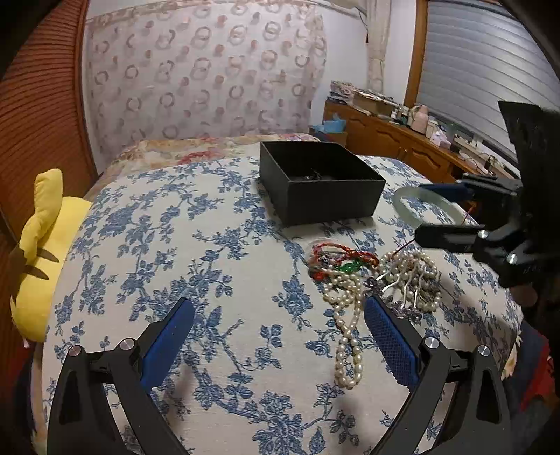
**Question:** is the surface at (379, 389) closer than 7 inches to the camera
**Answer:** Yes.

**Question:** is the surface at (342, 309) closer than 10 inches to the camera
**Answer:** Yes.

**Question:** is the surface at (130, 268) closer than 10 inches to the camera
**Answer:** Yes.

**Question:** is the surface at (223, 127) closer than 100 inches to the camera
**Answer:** Yes.

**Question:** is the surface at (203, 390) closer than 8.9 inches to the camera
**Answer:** Yes.

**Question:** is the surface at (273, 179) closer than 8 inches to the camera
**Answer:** No.

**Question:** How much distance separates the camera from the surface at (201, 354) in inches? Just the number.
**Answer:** 5.1

